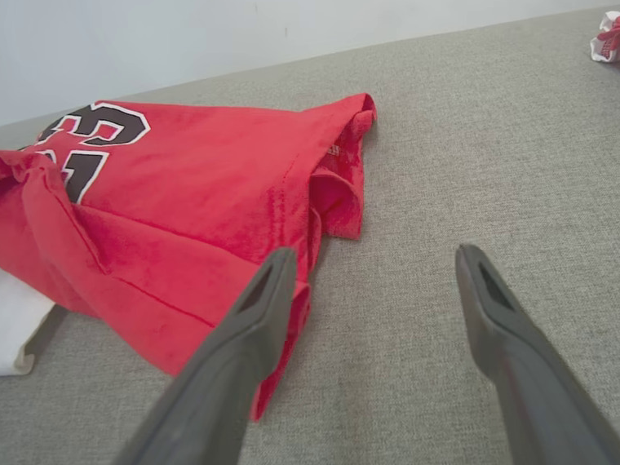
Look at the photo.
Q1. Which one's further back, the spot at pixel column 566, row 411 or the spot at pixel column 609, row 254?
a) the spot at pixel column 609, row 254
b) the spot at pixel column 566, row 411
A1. a

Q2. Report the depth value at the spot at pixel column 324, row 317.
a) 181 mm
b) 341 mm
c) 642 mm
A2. a

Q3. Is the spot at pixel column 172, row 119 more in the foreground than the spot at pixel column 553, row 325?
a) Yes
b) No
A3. b

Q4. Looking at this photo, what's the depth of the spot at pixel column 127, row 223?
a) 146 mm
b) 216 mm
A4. b

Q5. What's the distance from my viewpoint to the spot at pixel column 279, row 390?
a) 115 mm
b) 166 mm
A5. b

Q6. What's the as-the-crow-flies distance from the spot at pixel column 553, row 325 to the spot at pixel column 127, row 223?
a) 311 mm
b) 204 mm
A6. b

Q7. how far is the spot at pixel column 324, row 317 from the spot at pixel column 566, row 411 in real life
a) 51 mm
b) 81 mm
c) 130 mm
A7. c

